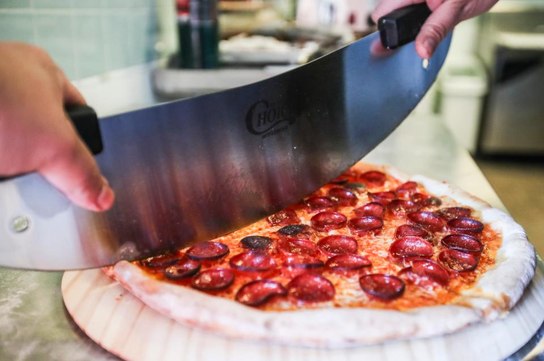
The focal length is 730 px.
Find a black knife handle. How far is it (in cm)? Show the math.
Location: (86, 126)
Endpoints: (75, 105), (100, 151)
Apparent span = √((100 - 75)² + (151 - 105)²) = 52 px
Real span ≈ 3.4 cm
Depth = focal length · real span / apparent span = 730 · 3.4 / 52 = 47.7 cm
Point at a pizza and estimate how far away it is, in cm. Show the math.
Location: (346, 268)
Endpoints: (115, 278), (530, 247)
Apparent span = √((530 - 115)² + (278 - 247)²) = 416 px
Real span ≈ 32.5 cm
Depth = focal length · real span / apparent span = 730 · 32.5 / 416 = 57.0 cm
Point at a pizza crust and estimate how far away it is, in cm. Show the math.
Location: (355, 320)
Endpoints: (137, 296), (531, 272)
Apparent span = √((531 - 137)² + (296 - 272)²) = 395 px
Real span ≈ 27.6 cm
Depth = focal length · real span / apparent span = 730 · 27.6 / 395 = 51.0 cm
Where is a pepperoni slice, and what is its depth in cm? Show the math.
Location: (259, 292)
Endpoints: (234, 297), (284, 287)
Apparent span = √((284 - 234)² + (297 - 287)²) = 51 px
Real span ≈ 3.7 cm
Depth = focal length · real span / apparent span = 730 · 3.7 / 51 = 53.0 cm
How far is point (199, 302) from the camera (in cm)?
51.7
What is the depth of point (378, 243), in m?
0.629
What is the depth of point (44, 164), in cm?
43.0
